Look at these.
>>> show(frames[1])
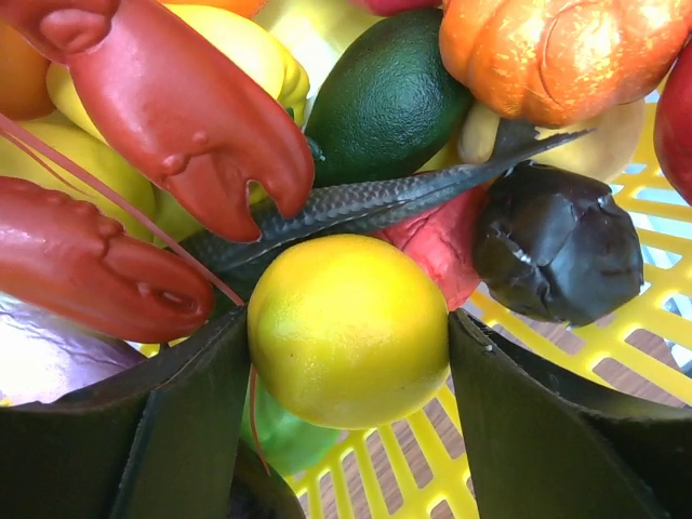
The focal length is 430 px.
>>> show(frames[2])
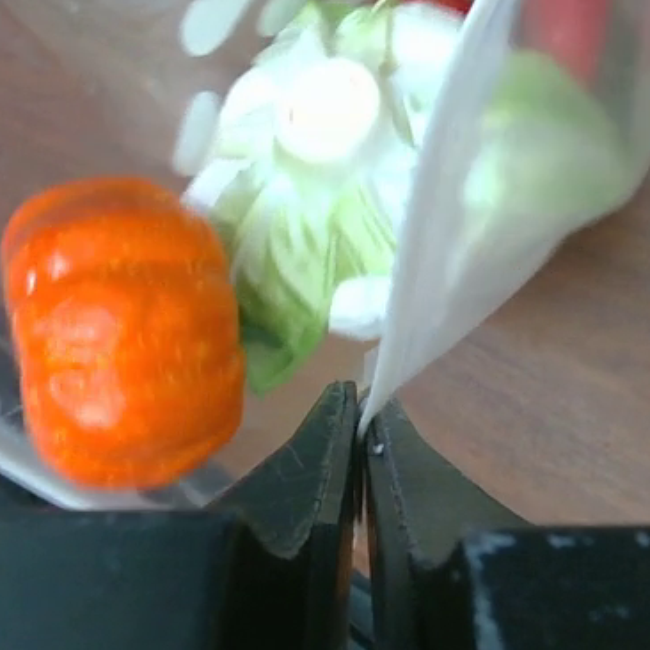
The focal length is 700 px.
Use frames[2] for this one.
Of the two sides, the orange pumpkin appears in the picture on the left.
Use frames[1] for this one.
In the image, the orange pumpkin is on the right.
